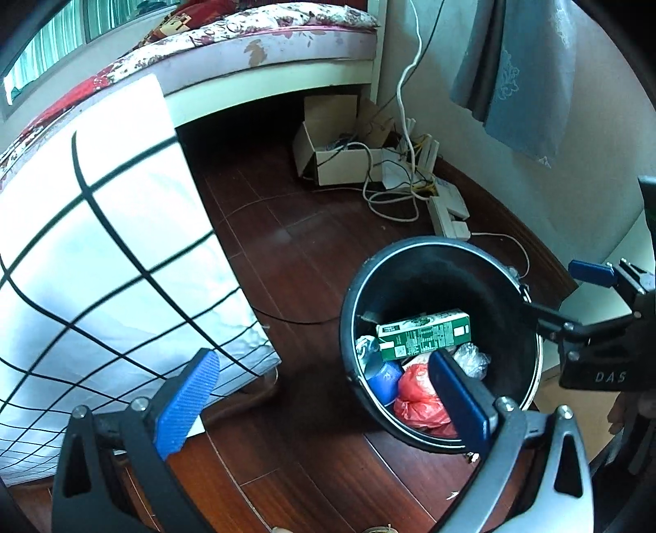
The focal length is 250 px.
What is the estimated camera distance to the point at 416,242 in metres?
0.272

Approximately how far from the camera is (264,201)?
0.681 m

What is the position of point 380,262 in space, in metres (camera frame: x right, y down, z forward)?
(0.063, -0.018, 0.259)

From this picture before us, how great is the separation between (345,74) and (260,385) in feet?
2.892

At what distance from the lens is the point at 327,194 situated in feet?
2.272

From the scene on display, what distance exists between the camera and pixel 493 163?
0.552 meters

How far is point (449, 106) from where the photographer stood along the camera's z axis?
0.559m

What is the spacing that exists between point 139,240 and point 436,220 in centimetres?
64.0

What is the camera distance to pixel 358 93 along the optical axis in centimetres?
73.1

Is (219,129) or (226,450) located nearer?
(226,450)

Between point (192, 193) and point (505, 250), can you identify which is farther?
point (505, 250)

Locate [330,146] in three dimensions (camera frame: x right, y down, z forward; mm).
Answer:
(36, -468, 800)

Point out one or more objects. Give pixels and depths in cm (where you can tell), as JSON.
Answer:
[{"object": "power strip", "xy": [447, 213], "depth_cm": 56.9}, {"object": "blue cup", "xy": [383, 379], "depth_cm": 31.8}, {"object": "black round bin", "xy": [435, 250], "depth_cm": 28.3}, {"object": "bed", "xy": [267, 53]}, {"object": "checked white cloth", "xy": [103, 246]}, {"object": "green milk carton", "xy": [424, 334], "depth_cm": 30.6}]

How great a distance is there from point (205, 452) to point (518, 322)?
1.737 feet

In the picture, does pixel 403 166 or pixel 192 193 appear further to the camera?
pixel 403 166

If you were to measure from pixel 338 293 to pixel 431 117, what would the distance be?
2.162ft

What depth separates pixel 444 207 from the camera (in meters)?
0.577

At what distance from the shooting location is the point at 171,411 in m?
0.068
